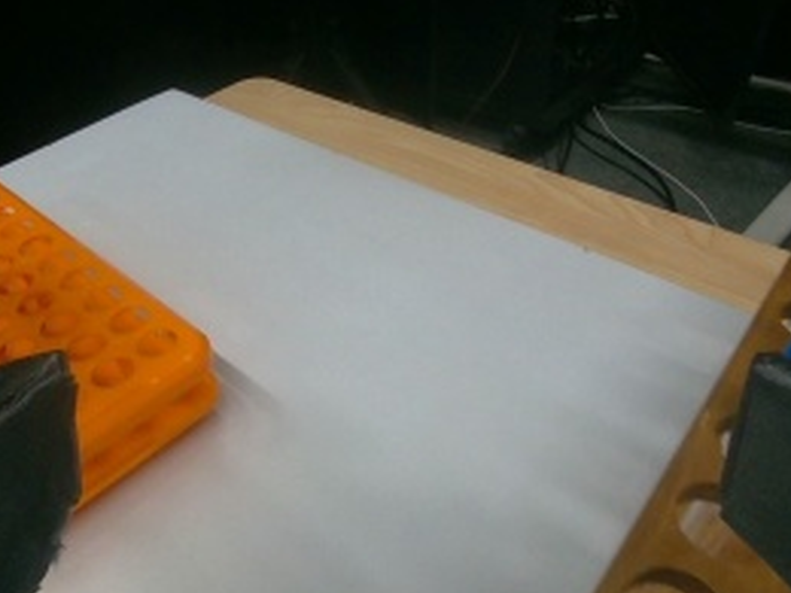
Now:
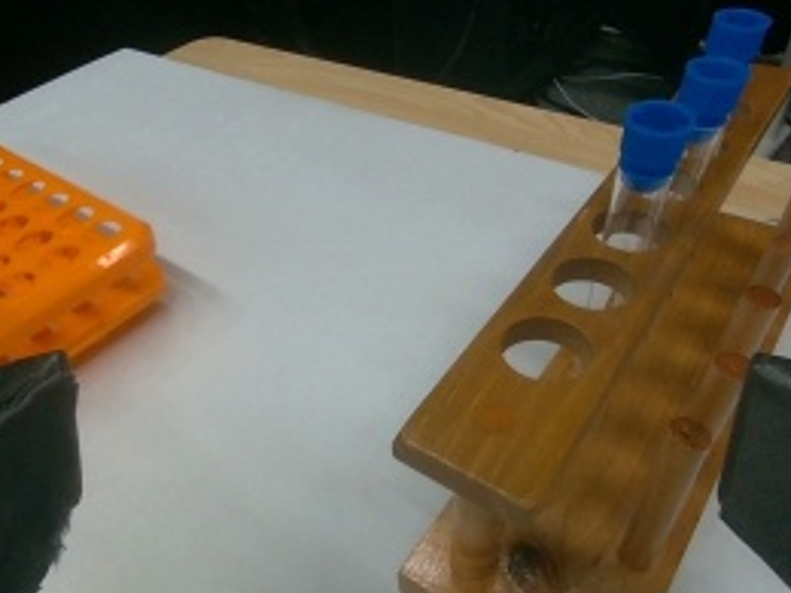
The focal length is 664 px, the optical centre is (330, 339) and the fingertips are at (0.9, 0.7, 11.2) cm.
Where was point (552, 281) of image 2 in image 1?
[676, 507]
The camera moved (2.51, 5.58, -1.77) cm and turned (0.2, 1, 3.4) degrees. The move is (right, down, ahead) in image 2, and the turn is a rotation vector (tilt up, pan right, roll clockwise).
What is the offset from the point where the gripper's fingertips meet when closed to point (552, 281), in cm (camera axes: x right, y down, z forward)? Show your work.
Same point in image 1: (676, 507)
Lens distortion: small
With the camera's turn undone = (676, 507) rotated by (-0.2, -1, -3.4) degrees = (671, 488)
Disparity in y = 488 - 281 = 207 px
Pixels from centre = 488 - 339 = 149 px
Depth = (focal length × move down - pixels from centre × move ahead) / disparity = (664 × 5.58 - 149 × (-1.77)) / 207 = (3705.12 - (-263.73)) / 207 = 3968.85 / 207 = 19.2 cm
Right of the camera = (x - centre x) × depth / focal length = (552 - 330) × 19.2 / 664 = 6.4 cm
Down from the camera = (y - centre y) × depth / focal length = (281 - 339) × 19.2 / 664 = -1.7 cm
From the fingertips = (right, down, depth) - fingertips = (6.4, -1.7, 19.2) - (0.9, 0.7, 11.2) = (5.5, -2.4, 8.0) cm
Is that point where the fingertips would close? no
